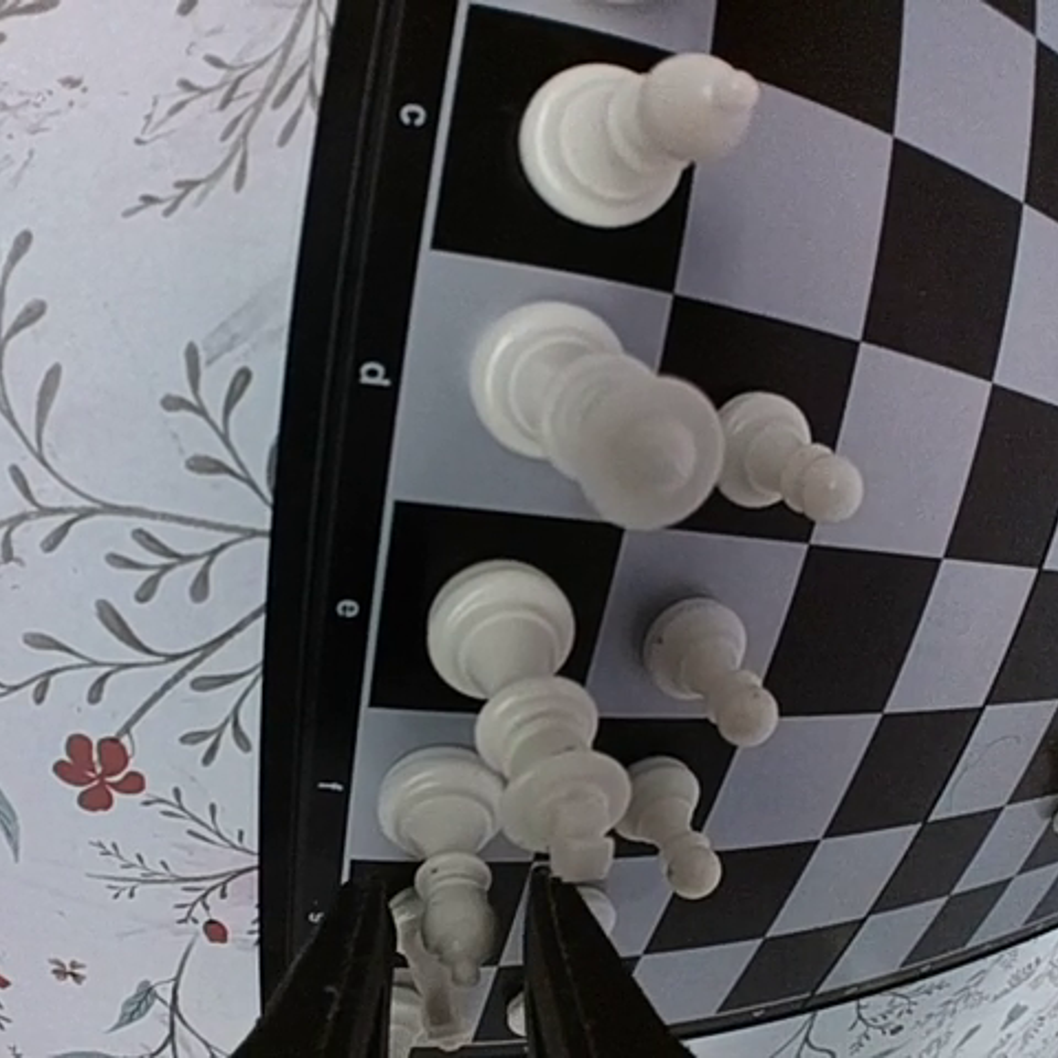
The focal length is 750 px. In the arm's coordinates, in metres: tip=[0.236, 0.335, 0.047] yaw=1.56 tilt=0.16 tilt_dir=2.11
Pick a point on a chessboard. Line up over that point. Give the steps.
Chessboard: pixel (913, 254)
Where the gripper would land: (454, 908)
Error right in the image ≈ 0.074 m
Error up in the image ≈ 0.085 m
Image right, in the arm's axes = (cos(yaw), sin(yaw)) = (cos(1.56), sin(1.56)) = (0.011, 1.000)
Image up, in the arm's axes = (-sin(yaw), cos(yaw)) = (-1.000, 0.011)
Move = error right × image right + error up × image up = 0.074 × (0.011, 1.000) + 0.085 × (-1.000, 0.011) = (-0.084, 0.075) m
Target = tip + move = (0.236, 0.335) + (-0.084, 0.075) = (0.152, 0.410) m
Length of the move = √((-0.084)² + 0.075²) = 0.113 m
Lined up before the move (within 0.02 m)? 0.113 ≥ 0.02, so no
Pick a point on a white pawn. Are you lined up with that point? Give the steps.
White pawn: pixel (664, 783)
Where the gripper would land: (454, 908)
Error right in the image ≈ 0.037 m
Error up in the image ≈ 0.003 m
Image right, in the arm's axes = (cos(yaw), sin(yaw)) = (cos(1.56), sin(1.56)) = (0.011, 1.000)
Image up, in the arm's axes = (-sin(yaw), cos(yaw)) = (-1.000, 0.011)
Move = error right × image right + error up × image up = 0.037 × (0.011, 1.000) + 0.003 × (-1.000, 0.011) = (-0.003, 0.037) m
Target = tip + move = (0.236, 0.335) + (-0.003, 0.037) = (0.233, 0.372) m
Length of the move = √((-0.003)² + 0.037²) = 0.037 m
Lined up (within 0.02 m)? 0.037 ≥ 0.02, so no
